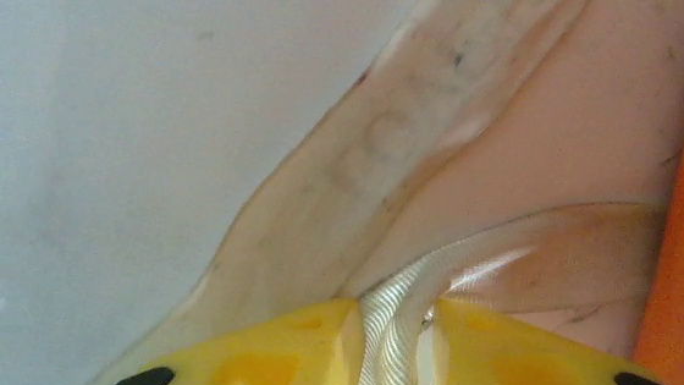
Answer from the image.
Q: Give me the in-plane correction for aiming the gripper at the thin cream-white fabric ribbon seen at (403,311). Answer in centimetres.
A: Right by 0.2 centimetres; up by 0.3 centimetres.
